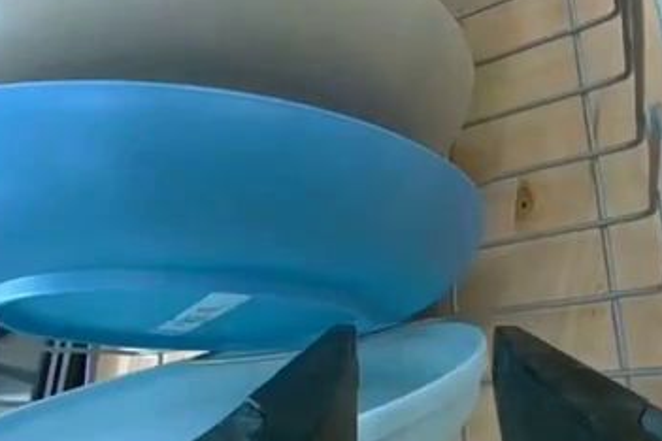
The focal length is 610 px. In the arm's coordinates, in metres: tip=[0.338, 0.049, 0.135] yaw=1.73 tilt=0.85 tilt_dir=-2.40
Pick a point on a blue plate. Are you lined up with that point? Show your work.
Blue plate: pixel (168, 198)
Where the gripper would land if it went straight down: (607, 400)
Gap right in the image: about -0.051 m
Gap up in the image: about 0.034 m
Image right, in the arm's axes = (cos(yaw), sin(yaw)) = (cos(1.73), sin(1.73)) = (-0.159, 0.987)
Image up, in the arm's axes = (-sin(yaw), cos(yaw)) = (-0.987, -0.159)
Move = gap right * image right + gap up * image up = -0.051 * (-0.159, 0.987) + 0.034 * (-0.987, -0.159) = (-0.025, -0.056) m
Target = tip + move = (0.338, 0.049) + (-0.025, -0.056) = (0.313, -0.007) m
Distance to move = sqrt((-0.025)^2 + (-0.056)^2) = 0.061 m
Lined up (within 0.02 m)? 0.061 >= 0.02, so no
